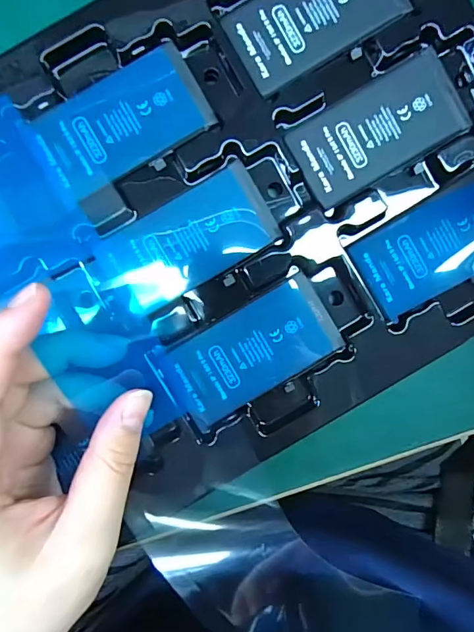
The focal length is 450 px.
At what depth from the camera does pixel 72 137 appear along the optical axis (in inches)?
8.36

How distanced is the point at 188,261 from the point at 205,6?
11.8 centimetres

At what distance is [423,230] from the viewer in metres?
0.224

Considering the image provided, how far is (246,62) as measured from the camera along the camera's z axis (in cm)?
21.4

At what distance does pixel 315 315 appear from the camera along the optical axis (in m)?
0.224

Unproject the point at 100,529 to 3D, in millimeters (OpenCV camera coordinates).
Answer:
(-50, 78, 164)

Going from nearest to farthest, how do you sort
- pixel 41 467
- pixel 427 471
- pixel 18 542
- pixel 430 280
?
pixel 18 542, pixel 41 467, pixel 430 280, pixel 427 471

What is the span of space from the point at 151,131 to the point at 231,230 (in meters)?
0.061

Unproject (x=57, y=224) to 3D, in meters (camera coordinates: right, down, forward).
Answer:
(-0.086, -0.044, 0.213)

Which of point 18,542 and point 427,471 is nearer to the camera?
point 18,542

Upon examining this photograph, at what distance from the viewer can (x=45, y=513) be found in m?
0.162

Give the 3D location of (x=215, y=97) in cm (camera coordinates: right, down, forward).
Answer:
(-1.0, -10.6, 21.5)

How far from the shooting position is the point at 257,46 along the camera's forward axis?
21.4 centimetres

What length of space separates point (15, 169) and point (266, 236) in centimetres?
12.4

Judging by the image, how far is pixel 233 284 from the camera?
0.729 feet

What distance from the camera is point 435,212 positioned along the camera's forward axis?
0.734 ft

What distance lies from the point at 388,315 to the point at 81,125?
0.176 meters

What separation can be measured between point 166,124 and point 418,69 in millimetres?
126

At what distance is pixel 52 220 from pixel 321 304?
137 millimetres

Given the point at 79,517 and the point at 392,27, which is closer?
the point at 79,517

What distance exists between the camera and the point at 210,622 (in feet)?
0.633

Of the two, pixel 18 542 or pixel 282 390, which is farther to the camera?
pixel 282 390

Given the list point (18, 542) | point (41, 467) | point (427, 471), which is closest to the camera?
point (18, 542)
